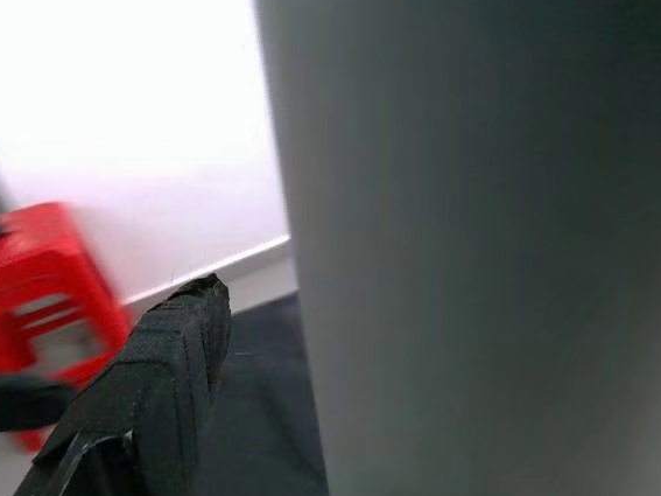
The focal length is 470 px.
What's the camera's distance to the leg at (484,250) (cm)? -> 3.7 cm
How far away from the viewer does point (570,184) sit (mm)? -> 33 mm
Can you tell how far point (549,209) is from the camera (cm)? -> 3.4 cm
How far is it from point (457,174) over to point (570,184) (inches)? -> 0.3 in
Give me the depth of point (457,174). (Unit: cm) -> 3.5 cm
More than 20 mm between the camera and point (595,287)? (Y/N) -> Y
